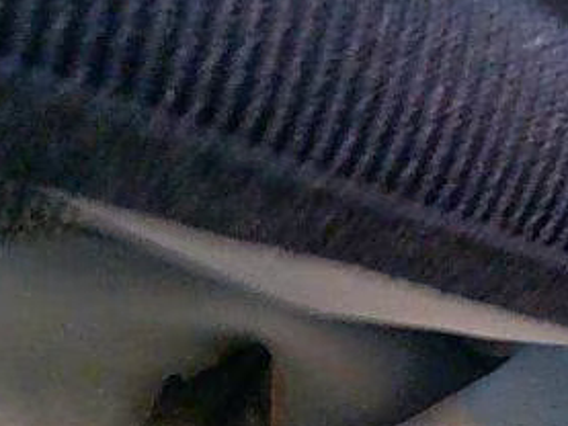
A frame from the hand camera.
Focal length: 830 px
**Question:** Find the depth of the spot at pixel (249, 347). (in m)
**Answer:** 0.095m

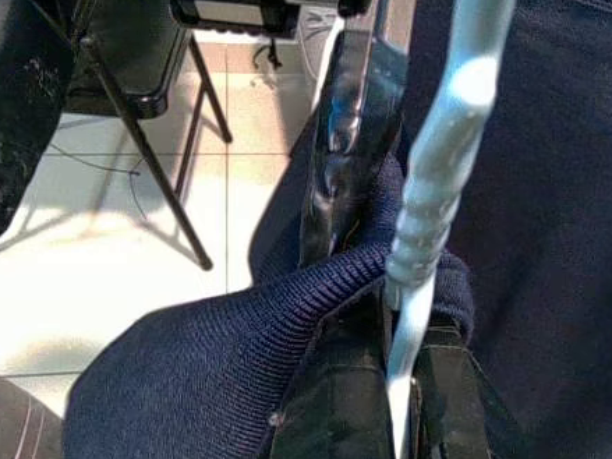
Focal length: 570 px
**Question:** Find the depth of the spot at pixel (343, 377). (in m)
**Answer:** 0.072m

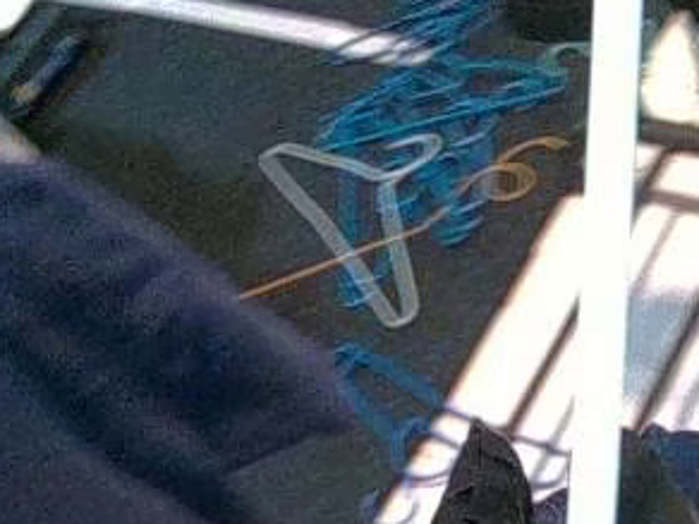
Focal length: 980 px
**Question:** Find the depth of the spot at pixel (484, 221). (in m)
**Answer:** 1.090m

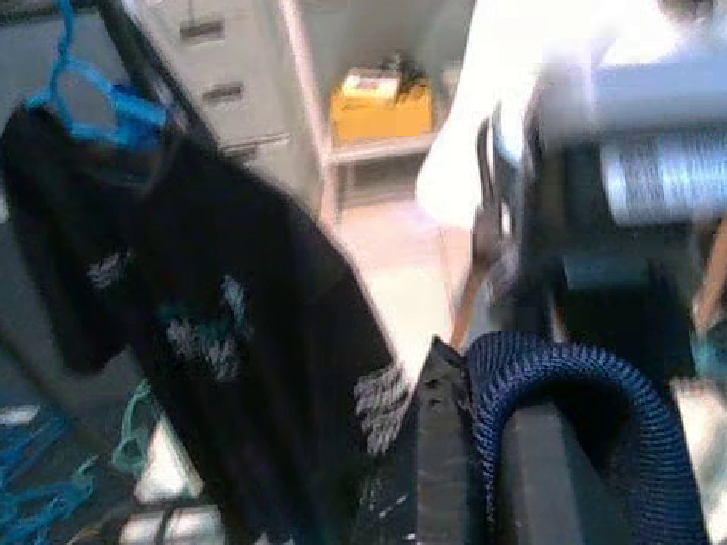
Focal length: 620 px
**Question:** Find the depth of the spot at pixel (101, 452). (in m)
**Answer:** 0.899m

